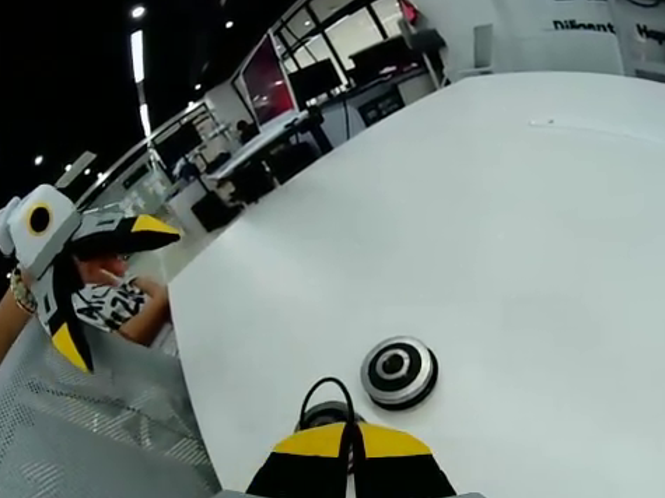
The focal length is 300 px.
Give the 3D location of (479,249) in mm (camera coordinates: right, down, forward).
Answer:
(115, -1, 213)

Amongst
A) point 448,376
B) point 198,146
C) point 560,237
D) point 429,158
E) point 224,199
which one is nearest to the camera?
point 448,376

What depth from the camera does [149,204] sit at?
404.5cm

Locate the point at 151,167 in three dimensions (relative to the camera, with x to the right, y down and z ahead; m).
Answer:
(-2.875, -1.360, 3.968)

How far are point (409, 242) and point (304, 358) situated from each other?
0.136 m

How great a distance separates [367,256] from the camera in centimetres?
27.5

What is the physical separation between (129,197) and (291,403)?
4999 mm

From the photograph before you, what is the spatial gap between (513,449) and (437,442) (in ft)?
0.131

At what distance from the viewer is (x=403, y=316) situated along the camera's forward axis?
198 millimetres

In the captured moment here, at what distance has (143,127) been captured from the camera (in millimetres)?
3519

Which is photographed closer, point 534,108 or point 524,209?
point 524,209

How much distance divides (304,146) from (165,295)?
5.780 feet

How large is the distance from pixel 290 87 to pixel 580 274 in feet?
2.104

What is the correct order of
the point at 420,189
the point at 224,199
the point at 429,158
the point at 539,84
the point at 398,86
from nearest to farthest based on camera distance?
the point at 420,189 → the point at 429,158 → the point at 539,84 → the point at 398,86 → the point at 224,199

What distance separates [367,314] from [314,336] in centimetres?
4.6

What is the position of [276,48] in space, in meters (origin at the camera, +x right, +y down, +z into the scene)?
(-0.132, -0.456, 0.549)

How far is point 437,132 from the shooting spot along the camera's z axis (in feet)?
1.566

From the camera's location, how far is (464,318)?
0.566ft

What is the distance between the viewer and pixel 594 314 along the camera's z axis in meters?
0.122

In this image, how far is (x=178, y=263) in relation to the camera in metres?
2.868

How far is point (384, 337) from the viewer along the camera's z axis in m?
0.191

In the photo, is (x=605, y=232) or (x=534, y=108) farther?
(x=534, y=108)

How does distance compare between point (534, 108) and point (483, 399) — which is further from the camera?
point (534, 108)
